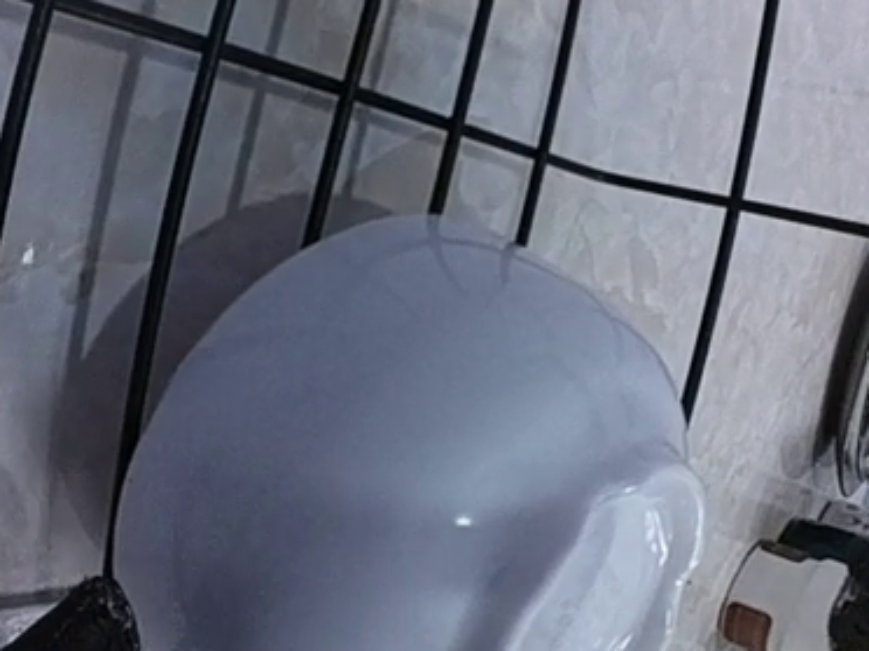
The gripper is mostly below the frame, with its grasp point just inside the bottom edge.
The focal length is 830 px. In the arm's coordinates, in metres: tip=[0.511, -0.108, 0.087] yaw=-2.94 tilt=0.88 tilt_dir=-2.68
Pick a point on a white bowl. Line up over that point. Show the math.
White bowl: at (409, 528)
Spot straight below the gripper: (482, 625)
Error right in the picture ≈ -0.004 m
Error up in the picture ≈ 0.013 m
Picture right, in the arm's axes = (cos(yaw), sin(yaw)) = (cos(-2.94), sin(-2.94)) = (-0.980, -0.200)
Picture up, in the arm's axes = (-sin(yaw), cos(yaw)) = (0.200, -0.980)
Move = error right × picture right + error up × picture up = -0.004 × (-0.980, -0.200) + 0.013 × (0.200, -0.980) = (0.007, -0.012) m
Goal = tip + move = (0.511, -0.108) + (0.007, -0.012) = (0.518, -0.120) m
Length of the move = √(0.007² + (-0.012)²) = 0.014 m
Lined up before the move (within 0.02 m)? 0.014 < 0.02, so yes
